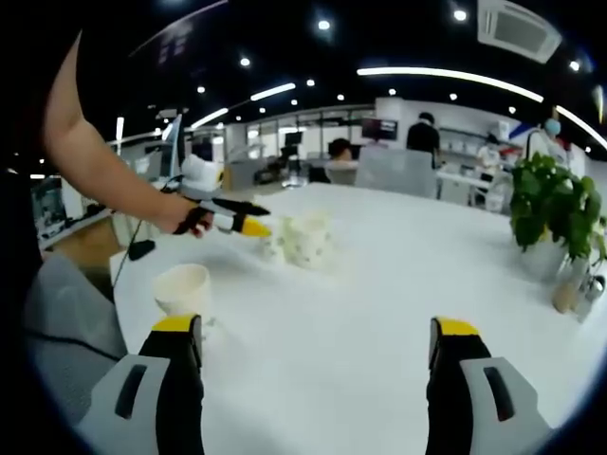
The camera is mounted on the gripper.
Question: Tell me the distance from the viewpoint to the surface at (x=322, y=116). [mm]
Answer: 5210

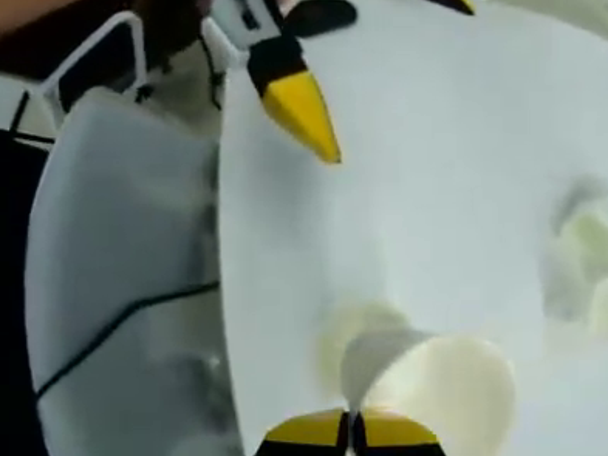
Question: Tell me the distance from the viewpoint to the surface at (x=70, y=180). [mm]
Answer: 208

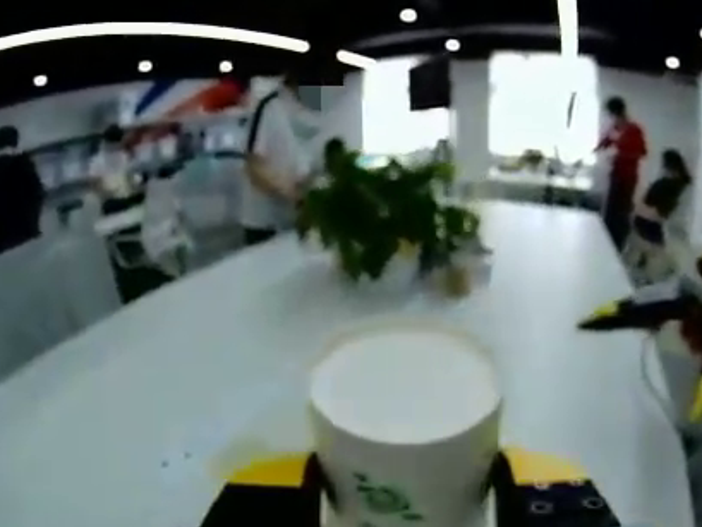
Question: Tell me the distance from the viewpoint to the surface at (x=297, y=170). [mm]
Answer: 1411

